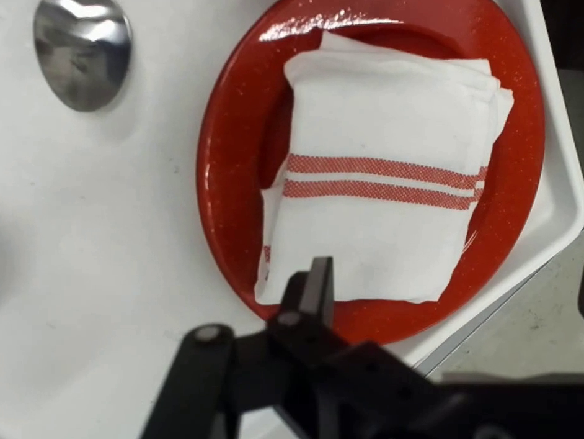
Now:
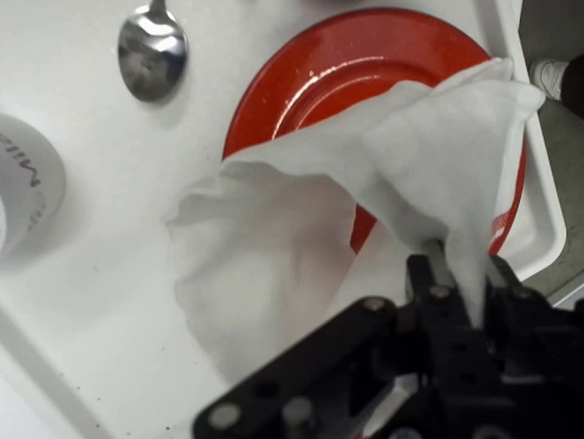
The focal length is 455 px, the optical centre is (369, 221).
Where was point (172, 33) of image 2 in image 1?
[107, 14]
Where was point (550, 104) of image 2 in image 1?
hidden
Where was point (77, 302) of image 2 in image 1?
[36, 366]
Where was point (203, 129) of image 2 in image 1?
[166, 136]
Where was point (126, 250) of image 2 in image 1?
[88, 296]
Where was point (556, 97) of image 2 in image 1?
hidden
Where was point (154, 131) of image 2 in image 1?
[102, 145]
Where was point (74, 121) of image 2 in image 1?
out of view
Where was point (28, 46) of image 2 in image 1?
out of view
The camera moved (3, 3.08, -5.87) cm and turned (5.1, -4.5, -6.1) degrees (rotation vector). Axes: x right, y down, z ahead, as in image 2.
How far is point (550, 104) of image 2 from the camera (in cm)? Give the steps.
Match in image 1: hidden, so can't triangulate
Depth by eye ≈ 134.5 cm
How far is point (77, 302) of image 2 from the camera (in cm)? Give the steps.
Match in image 1: (36, 366)
Lens distortion: small
With the camera's turn undone = (36, 366) rotated by (-5.1, 4.5, 6.1) degrees = (65, 369)
Shift in y = 369 − 302 = 67 px
Pixels from centre = 369 − 221 = 148 px
Depth = (focal length × move down − pixels from centre × move ahead) ÷ shift = (455 × 3.08 − 148 × (-5.87)) ÷ 67 = (1401.4 − (-868.76)) ÷ 67 = 2270.16 ÷ 67 = 33.9 cm
